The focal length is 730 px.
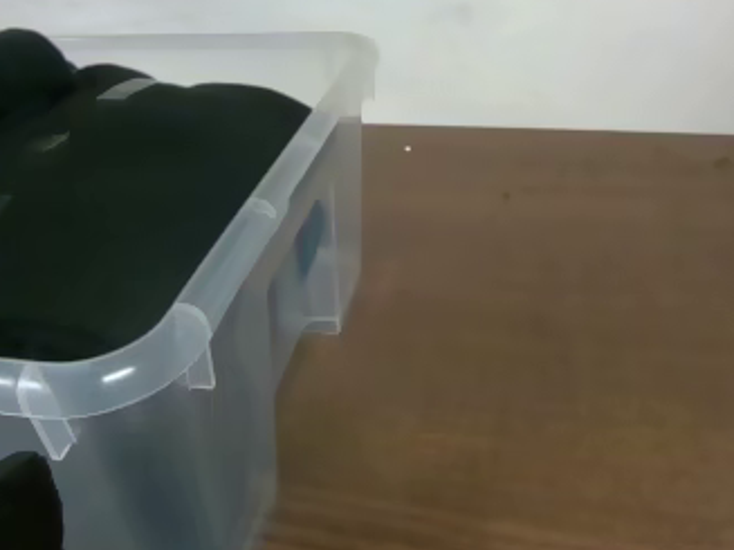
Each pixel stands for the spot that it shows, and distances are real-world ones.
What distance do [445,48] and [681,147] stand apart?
0.203 meters

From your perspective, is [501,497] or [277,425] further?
[277,425]

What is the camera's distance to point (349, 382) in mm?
369

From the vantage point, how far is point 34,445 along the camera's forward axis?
20.5 cm

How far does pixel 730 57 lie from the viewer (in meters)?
0.528

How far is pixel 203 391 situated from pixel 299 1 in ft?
1.463

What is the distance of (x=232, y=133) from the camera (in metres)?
0.298

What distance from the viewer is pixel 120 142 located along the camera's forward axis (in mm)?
277

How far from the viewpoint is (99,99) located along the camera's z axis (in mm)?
301

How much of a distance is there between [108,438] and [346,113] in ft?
0.557

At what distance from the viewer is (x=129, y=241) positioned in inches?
9.48

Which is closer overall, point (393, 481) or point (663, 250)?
point (393, 481)

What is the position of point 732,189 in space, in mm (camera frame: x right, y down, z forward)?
(258, -60, 495)

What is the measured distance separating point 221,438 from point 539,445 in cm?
14.8

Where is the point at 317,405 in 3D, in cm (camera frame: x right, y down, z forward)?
(-2.3, 6.2, 35.7)

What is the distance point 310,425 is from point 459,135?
0.331 m

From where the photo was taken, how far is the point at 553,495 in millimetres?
301

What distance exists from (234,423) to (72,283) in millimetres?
72

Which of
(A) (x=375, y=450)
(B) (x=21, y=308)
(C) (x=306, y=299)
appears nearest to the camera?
(B) (x=21, y=308)

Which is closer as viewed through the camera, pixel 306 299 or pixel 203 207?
pixel 203 207

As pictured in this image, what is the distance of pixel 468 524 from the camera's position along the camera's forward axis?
29.4 centimetres

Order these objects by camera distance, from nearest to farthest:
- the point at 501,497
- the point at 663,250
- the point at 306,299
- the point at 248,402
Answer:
the point at 248,402 → the point at 501,497 → the point at 306,299 → the point at 663,250

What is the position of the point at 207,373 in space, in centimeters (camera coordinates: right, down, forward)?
(-4.2, 2.6, 19.8)
